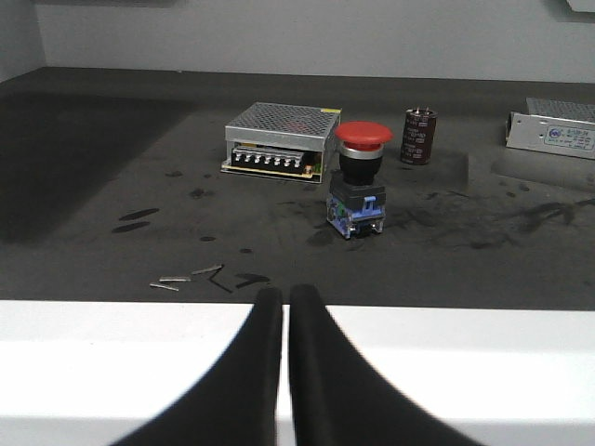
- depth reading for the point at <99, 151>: 474 mm
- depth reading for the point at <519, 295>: 273 mm
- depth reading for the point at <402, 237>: 332 mm
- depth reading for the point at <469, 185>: 424 mm
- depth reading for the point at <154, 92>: 727 mm
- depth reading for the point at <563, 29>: 870 mm
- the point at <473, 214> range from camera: 371 mm
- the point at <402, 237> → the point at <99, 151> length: 319 mm
